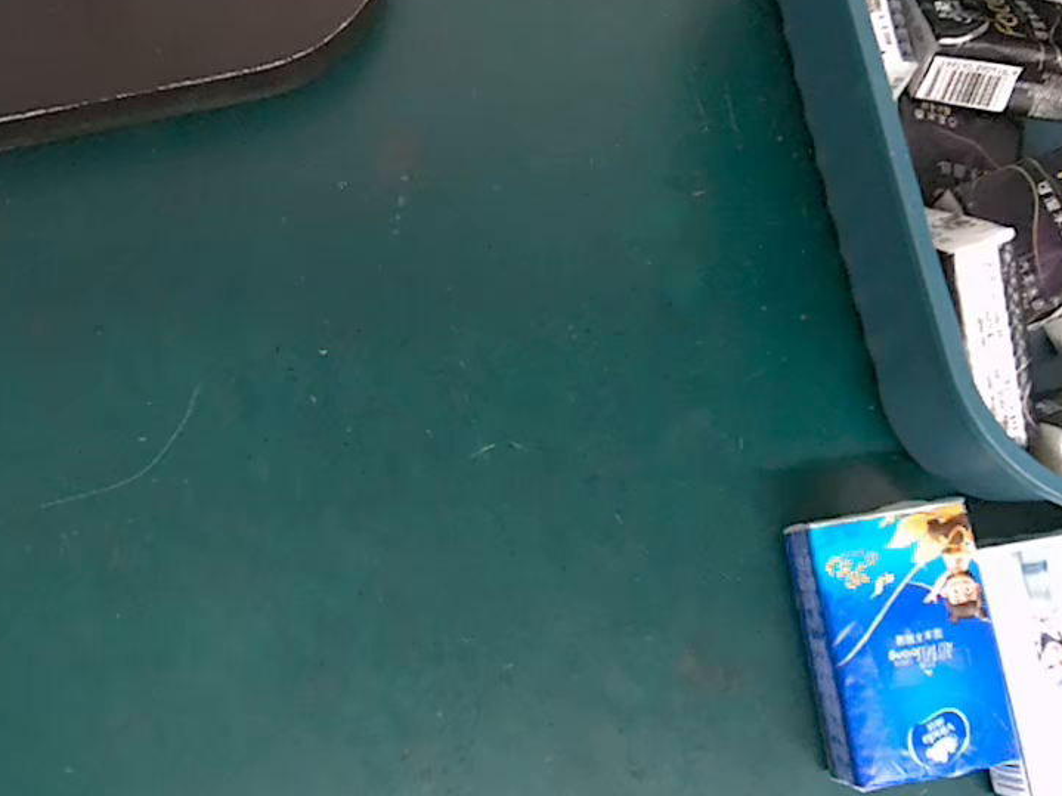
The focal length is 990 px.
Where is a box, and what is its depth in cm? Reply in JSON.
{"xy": [882, 572], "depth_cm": 29.7}
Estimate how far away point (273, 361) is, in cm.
31.6
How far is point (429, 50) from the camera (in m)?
0.337
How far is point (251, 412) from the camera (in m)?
0.312
